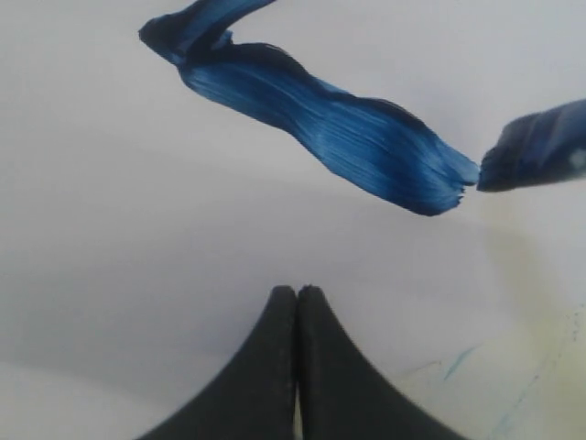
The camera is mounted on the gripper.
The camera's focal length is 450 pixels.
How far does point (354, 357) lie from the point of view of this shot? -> 8.3 centimeters.
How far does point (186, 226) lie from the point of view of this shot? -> 13.6 centimeters.
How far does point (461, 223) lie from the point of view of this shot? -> 14.3 centimeters.
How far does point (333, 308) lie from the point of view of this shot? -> 13.6 centimeters.
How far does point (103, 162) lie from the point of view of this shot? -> 13.7 centimeters.
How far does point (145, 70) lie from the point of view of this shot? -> 14.2 centimeters.
